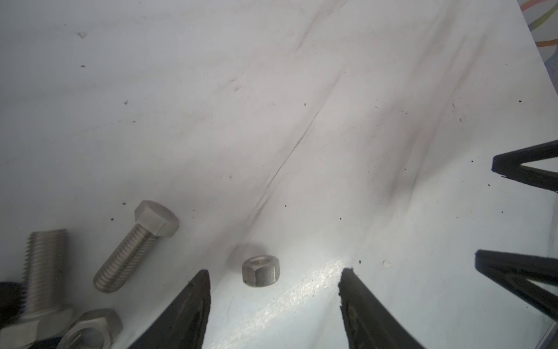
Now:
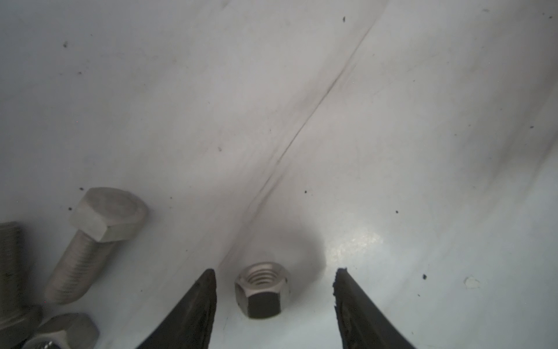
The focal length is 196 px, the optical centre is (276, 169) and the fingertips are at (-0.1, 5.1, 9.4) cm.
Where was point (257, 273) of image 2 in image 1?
[256, 260]
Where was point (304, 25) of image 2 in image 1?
[283, 105]
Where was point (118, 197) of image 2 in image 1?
[161, 207]
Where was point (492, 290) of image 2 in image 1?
[398, 269]
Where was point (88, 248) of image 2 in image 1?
[140, 242]
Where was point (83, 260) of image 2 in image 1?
[134, 252]
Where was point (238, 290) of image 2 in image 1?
[245, 270]
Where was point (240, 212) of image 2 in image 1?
[243, 219]
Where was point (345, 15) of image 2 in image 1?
[305, 102]
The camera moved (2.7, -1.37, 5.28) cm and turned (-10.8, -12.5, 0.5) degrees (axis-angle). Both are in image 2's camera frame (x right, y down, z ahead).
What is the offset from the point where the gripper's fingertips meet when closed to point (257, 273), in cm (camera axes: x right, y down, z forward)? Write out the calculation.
Match in image 1: (256, 260)
Lens distortion: small
Without the rotation = (256, 260) rotated by (10.8, 12.5, -0.5) degrees = (300, 218)
Disparity in y = 218 - 273 = -55 px
Pixels from centre = 218 - 169 = 49 px
Depth = (focal length * move down - pixels from centre * move ahead) / disparity = (196 * (-1.37) - 49 * 5.28) / (-55) = (-268.52 - 258.72) / (-55) = -527.24 / (-55) = 9.6 cm
Right of the camera ≈ -0.9 cm
Down from the camera ≈ 4.7 cm
Offset = (right, down, depth) - fingertips = (-0.9, 4.7, 9.6) - (-0.1, 5.1, 9.4) = (-0.8, -0.4, 0.2) cm
Between the fingers? yes
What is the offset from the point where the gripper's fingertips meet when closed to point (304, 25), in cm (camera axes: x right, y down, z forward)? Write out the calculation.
Match in image 1: (283, 105)
Lens distortion: small, but non-square pixels can throw off triangulation
Depth ≈ 10.1 cm
Right of the camera ≈ 1.5 cm
Down from the camera ≈ -6.9 cm
Offset = (right, down, depth) - fingertips = (1.5, -6.9, 10.1) - (-0.1, 5.1, 9.4) = (1.6, -12.0, 0.7) cm
Between the fingers? no
